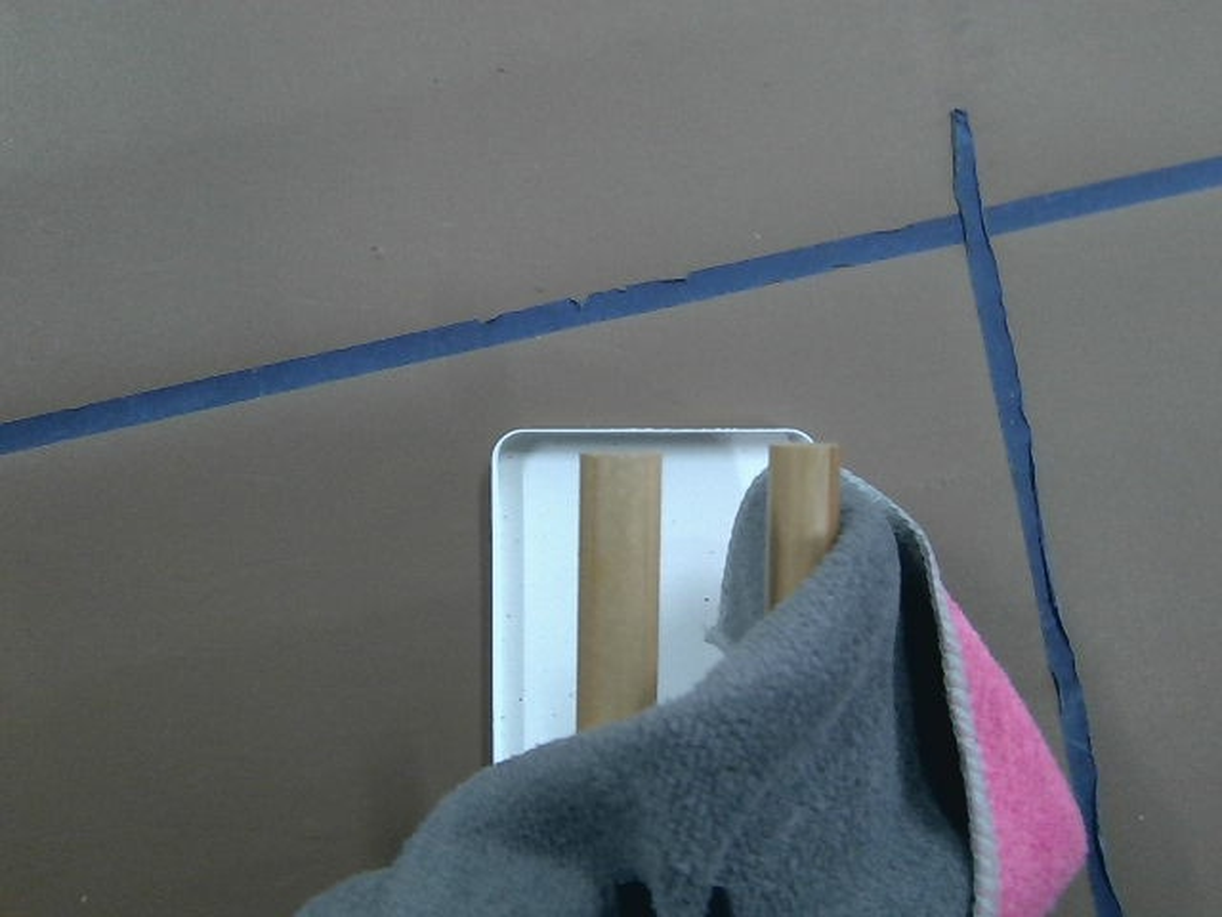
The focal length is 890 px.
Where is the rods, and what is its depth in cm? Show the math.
Location: (617, 581)
Opposite edges: (580, 590), (660, 591)
Span in pixels = √((660 - 580)² + (591 - 590)²) = 80 px
True span ≈ 1.5 cm
Depth = focal length · true span / span in pixels = 890 · 1.5 / 80 = 16.7 cm
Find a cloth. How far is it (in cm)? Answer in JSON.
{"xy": [802, 784], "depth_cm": 13.6}
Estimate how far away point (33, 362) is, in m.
0.287
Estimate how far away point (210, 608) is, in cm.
29.2
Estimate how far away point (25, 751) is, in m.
0.292
